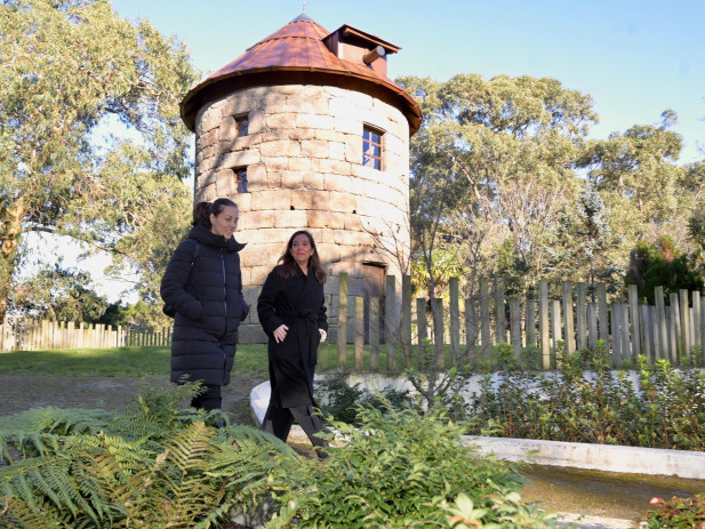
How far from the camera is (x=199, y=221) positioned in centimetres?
449

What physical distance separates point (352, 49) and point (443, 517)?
15.8m

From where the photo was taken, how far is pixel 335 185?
14.5m

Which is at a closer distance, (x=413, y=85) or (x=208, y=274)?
(x=208, y=274)

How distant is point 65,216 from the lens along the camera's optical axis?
67.8ft

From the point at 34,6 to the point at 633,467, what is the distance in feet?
75.8

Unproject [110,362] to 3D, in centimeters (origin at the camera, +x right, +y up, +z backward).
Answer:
(-420, -170, -1079)

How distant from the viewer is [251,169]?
14.7 metres

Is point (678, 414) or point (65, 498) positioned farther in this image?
point (678, 414)

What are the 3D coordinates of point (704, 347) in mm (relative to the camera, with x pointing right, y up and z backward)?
(5683, -1346, -10028)

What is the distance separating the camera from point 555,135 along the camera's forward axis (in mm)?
35571

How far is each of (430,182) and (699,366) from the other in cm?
2435

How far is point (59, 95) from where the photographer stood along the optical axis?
20283 mm

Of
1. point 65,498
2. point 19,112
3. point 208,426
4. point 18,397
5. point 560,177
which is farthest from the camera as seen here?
point 560,177

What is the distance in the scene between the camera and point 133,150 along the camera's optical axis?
21.8 m

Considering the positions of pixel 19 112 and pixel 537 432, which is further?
pixel 19 112

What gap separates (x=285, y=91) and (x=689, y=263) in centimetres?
1089

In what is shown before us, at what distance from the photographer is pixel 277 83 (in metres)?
14.8

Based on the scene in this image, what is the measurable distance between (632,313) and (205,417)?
6.84 meters

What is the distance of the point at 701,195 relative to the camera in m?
38.8

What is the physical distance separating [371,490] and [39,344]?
64.2 ft

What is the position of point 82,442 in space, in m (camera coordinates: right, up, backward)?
(-1.08, -0.71, -2.50)

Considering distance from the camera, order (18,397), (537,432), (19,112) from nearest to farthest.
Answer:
(537,432) → (18,397) → (19,112)
